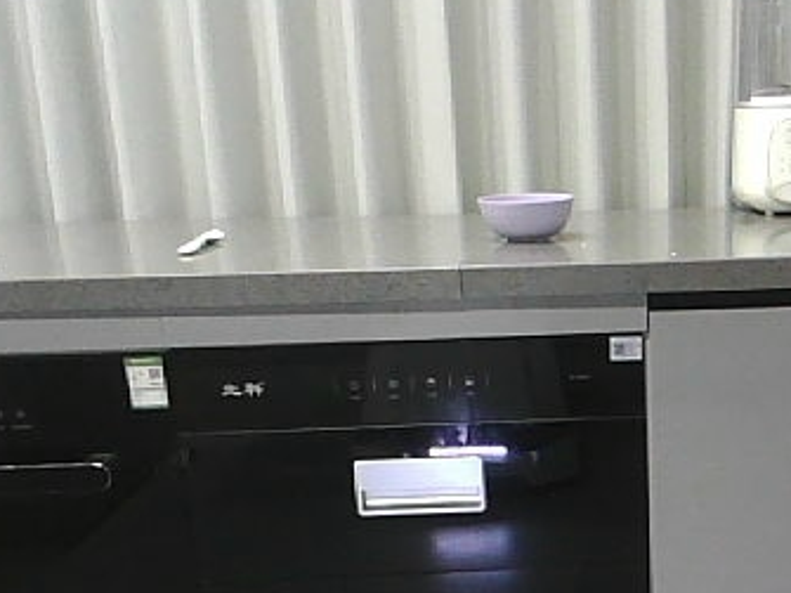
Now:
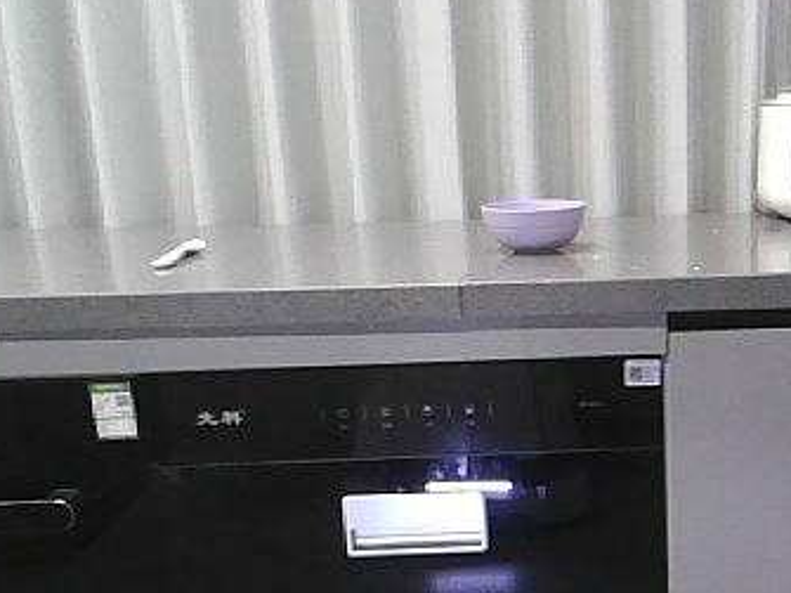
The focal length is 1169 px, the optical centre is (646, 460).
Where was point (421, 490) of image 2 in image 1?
[425, 455]
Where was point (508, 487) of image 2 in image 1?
[504, 452]
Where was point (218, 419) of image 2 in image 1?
[241, 390]
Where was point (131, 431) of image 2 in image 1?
[162, 400]
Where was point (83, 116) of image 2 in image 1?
[104, 117]
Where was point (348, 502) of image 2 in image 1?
[359, 466]
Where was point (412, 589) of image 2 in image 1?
[416, 546]
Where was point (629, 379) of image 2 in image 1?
[613, 354]
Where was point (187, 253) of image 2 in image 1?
[207, 242]
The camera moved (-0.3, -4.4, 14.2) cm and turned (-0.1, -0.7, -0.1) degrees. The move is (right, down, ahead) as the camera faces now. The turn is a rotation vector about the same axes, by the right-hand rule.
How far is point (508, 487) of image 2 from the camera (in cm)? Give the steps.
Match in image 1: (504, 452)
Lens distortion: small
With the camera's turn undone = (504, 452) rotated by (0.1, 0.7, 0.1) degrees = (518, 450)
Shift in y = 450 − 487 = -37 px
Pixels from centre = 450 − 460 = -10 px
Depth = (focal length × move down − pixels from centre × move ahead) ÷ shift = (1169 × (-4.4) − (-10) × 14.2) ÷ (-37) = (-5143.6 − (-142)) ÷ (-37) = -5001.6 ÷ (-37) = 135.2 cm
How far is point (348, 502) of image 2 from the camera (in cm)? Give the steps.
Match in image 1: (359, 466)
Lens distortion: small
With the camera's turn undone = (359, 466) rotated by (0.1, 0.7, 0.1) degrees = (374, 463)
Shift in y = 463 − 502 = -39 px
Pixels from centre = 463 − 460 = 3 px
Depth = (focal length × move down − pixels from centre × move ahead) ÷ shift = (1169 × (-4.4) − 3 × 14.2) ÷ (-39) = (-5143.6 − 42.6) ÷ (-39) = -5186.2 ÷ (-39) = 133.0 cm
